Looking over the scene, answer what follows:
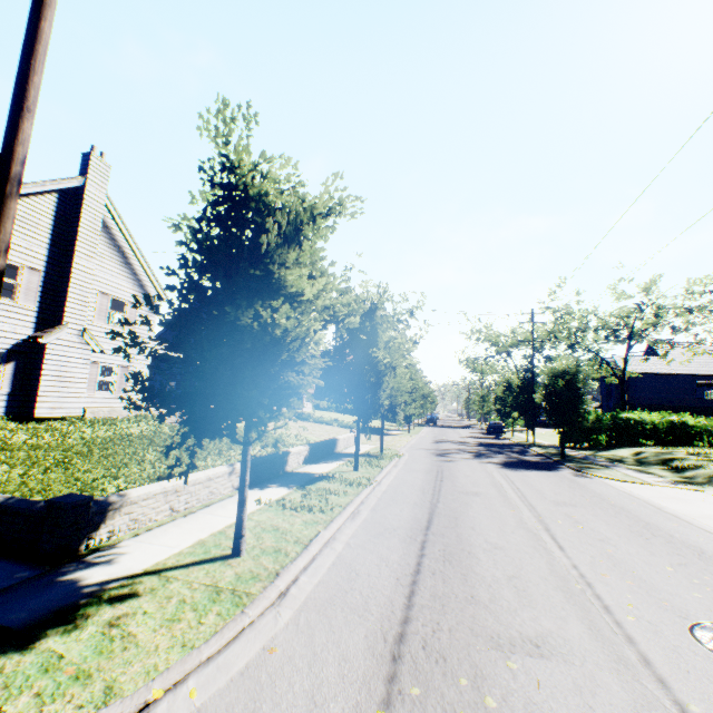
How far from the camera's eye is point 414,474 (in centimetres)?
1478

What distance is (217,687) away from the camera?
10.9ft

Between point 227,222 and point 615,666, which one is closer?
point 615,666

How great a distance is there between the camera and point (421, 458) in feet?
63.9

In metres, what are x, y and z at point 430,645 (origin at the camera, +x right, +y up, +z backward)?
(0.86, -3.35, -4.13)

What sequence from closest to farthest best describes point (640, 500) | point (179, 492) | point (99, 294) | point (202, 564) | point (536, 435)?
point (202, 564) < point (179, 492) < point (640, 500) < point (99, 294) < point (536, 435)

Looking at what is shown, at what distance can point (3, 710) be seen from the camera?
289 centimetres

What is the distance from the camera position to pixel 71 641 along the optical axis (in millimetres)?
3721

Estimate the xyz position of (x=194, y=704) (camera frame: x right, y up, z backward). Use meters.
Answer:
(-1.42, -3.06, -3.13)

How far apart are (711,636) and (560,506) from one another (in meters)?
6.44

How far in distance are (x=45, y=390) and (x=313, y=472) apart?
11.9m

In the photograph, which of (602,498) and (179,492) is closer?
(179,492)

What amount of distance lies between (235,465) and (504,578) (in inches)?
287

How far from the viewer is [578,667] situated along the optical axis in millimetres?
3887

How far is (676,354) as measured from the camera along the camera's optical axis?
41469 mm

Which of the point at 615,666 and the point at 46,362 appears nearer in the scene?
the point at 615,666

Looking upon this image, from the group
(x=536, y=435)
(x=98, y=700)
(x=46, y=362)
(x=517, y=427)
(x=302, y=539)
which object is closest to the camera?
(x=98, y=700)

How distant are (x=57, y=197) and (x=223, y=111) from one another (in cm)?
1533

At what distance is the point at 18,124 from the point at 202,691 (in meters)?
6.45

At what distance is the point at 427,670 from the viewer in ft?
12.3

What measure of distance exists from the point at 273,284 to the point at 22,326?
50.4ft

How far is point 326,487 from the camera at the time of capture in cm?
1111

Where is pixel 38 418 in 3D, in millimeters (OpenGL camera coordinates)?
(-13592, -2642, -15234)
